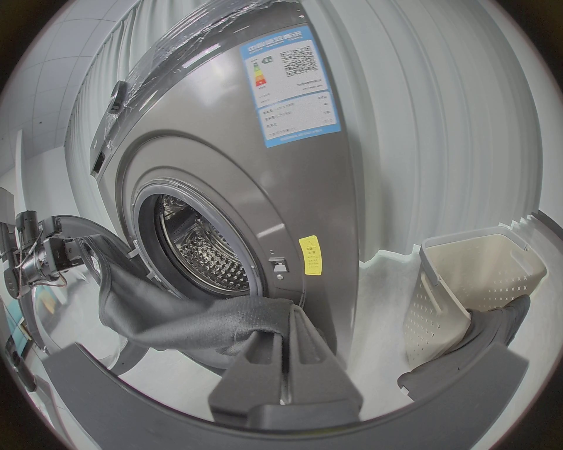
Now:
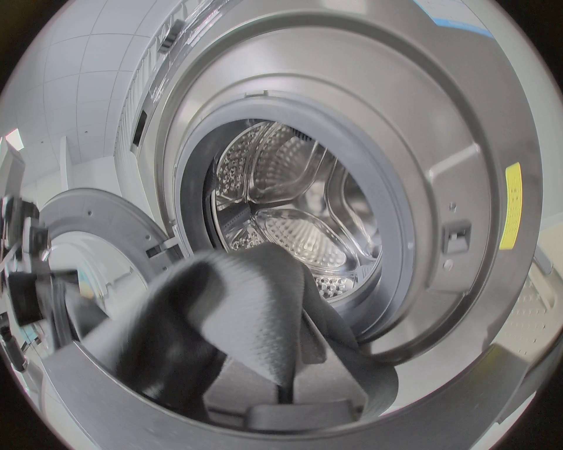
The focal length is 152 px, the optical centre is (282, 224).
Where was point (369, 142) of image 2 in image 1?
[226, 220]
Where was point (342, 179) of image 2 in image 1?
hidden
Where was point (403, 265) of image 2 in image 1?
[255, 274]
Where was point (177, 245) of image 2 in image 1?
[138, 255]
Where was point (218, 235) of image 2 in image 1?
[169, 244]
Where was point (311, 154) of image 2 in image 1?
hidden
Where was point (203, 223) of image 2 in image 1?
[156, 237]
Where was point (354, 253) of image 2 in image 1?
hidden
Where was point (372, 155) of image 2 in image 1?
[228, 226]
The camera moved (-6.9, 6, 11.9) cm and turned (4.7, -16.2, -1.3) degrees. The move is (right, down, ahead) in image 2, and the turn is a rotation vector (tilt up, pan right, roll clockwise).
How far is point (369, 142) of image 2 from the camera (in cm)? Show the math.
In image 1: (226, 220)
Lens distortion: too large to triangulate
Estimated depth ≈ 7.9 cm
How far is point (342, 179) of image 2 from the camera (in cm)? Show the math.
In image 1: hidden, so can't triangulate
Estimated depth ≈ 35.8 cm
